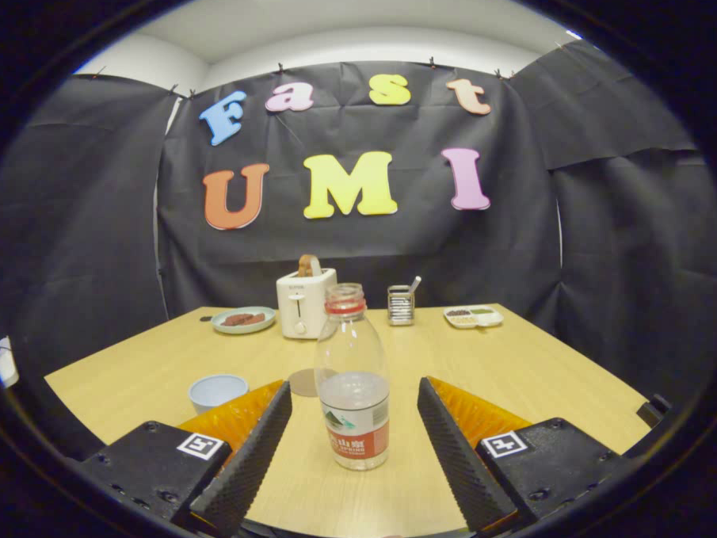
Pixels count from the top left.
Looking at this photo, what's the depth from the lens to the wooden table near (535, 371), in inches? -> 12.7 inches
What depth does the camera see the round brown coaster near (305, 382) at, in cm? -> 37.7 centimeters
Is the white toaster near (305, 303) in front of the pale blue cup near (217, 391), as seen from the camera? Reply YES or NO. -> NO
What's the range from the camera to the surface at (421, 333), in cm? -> 58.8 centimeters
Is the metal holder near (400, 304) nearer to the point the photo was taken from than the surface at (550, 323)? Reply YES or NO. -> YES
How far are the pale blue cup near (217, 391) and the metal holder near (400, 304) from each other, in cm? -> 52.6 centimeters
